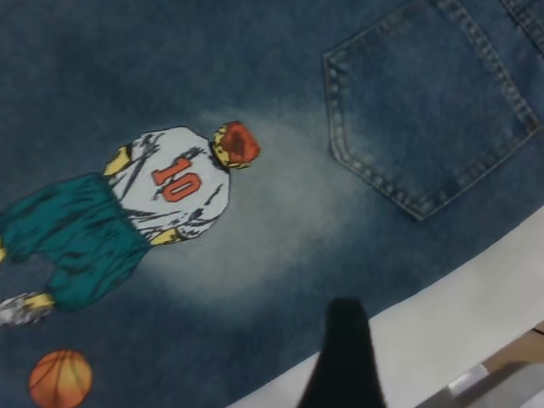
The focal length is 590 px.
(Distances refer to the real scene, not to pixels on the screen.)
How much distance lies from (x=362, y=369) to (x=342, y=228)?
218 millimetres

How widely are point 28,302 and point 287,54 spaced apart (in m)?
0.175

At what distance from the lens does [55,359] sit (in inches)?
10.32

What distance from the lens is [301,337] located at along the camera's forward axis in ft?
0.961

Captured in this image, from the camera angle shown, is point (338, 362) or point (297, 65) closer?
point (338, 362)

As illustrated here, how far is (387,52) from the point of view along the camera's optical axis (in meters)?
0.342

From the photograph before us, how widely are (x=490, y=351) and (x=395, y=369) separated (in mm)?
55

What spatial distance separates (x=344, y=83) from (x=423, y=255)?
0.342 feet

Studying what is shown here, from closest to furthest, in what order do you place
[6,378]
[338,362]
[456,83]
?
[338,362] → [6,378] → [456,83]

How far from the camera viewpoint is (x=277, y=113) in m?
0.309

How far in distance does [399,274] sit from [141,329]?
0.451ft

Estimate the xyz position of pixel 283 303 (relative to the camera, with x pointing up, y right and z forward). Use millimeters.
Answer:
(-49, 6, 294)

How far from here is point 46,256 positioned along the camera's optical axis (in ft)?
0.879

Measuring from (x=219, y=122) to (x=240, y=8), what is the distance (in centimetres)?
6.2

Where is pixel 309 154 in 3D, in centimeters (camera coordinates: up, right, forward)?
(2.6, 2.0, 31.2)

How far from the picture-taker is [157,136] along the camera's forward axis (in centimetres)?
29.1

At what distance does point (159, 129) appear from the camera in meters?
0.291

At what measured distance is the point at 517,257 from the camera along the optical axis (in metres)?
0.341

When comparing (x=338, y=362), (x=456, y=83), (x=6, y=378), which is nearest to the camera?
(x=338, y=362)

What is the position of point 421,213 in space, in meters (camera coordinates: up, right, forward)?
(-0.005, 0.083, 0.332)

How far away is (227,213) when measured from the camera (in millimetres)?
294

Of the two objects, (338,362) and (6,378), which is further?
(6,378)

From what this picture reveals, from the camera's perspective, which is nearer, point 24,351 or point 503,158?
point 24,351
